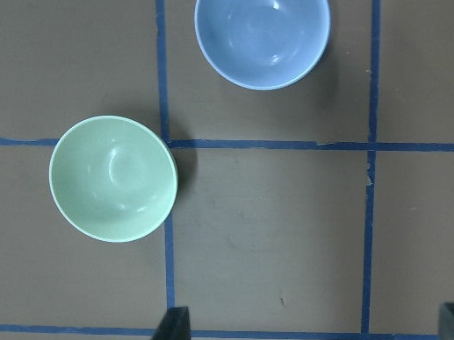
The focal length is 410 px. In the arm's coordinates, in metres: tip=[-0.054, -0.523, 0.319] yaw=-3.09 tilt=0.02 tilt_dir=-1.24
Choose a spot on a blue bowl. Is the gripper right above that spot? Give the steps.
Blue bowl: pixel (262, 20)
Going straight down, the gripper lands at: (294, 191)
Offset right in the picture ≈ -0.031 m
Offset up in the picture ≈ 0.193 m
Picture right, in the arm's axes = (cos(yaw), sin(yaw)) = (cos(-3.09), sin(-3.09)) = (-0.999, -0.052)
Picture up, in the arm's axes = (-sin(yaw), cos(yaw)) = (0.052, -0.999)
Move = offset right · picture right + offset up · picture up = -0.031 · (-0.999, -0.052) + 0.193 · (0.052, -0.999) = (0.041, -0.191) m
Goal = tip + move = (-0.054, -0.523) + (0.041, -0.191) = (-0.013, -0.714) m
Distance to move = √(0.041² + (-0.191)²) = 0.195 m
Lined up (within 0.02 m)? 0.195 ≥ 0.02, so no
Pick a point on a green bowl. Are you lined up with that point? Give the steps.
Green bowl: pixel (113, 178)
Going straight down, the gripper lands at: (294, 191)
Offset right in the picture ≈ -0.207 m
Offset up in the picture ≈ 0.023 m
Picture right, in the arm's axes = (cos(yaw), sin(yaw)) = (cos(-3.09), sin(-3.09)) = (-0.999, -0.052)
Picture up, in the arm's axes = (-sin(yaw), cos(yaw)) = (0.052, -0.999)
Move = offset right · picture right + offset up · picture up = -0.207 · (-0.999, -0.052) + 0.023 · (0.052, -0.999) = (0.208, -0.012) m
Goal = tip + move = (-0.054, -0.523) + (0.208, -0.012) = (0.154, -0.535) m
Distance to move = √(0.208² + (-0.012)²) = 0.208 m
Lined up (within 0.02 m)? 0.208 ≥ 0.02, so no
